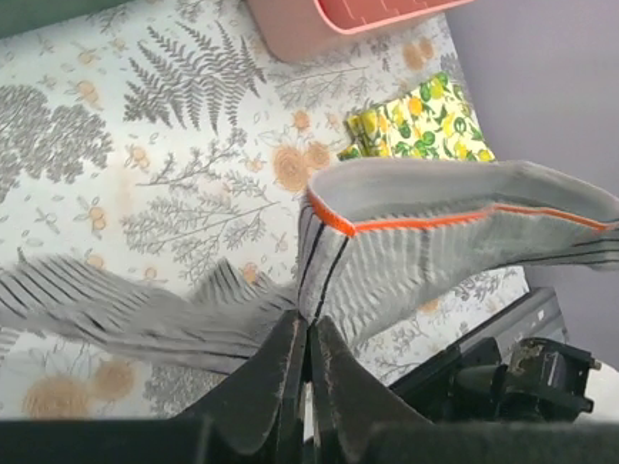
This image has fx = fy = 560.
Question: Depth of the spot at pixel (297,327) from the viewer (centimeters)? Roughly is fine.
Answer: 13 centimeters

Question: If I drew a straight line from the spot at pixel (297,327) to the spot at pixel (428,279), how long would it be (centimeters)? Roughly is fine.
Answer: 10 centimeters

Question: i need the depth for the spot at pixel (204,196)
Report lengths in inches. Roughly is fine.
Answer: 18 inches

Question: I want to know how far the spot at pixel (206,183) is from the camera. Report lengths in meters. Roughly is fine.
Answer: 0.47 meters

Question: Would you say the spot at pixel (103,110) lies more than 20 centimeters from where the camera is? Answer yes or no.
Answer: Yes

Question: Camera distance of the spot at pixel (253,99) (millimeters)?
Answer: 523 millimeters

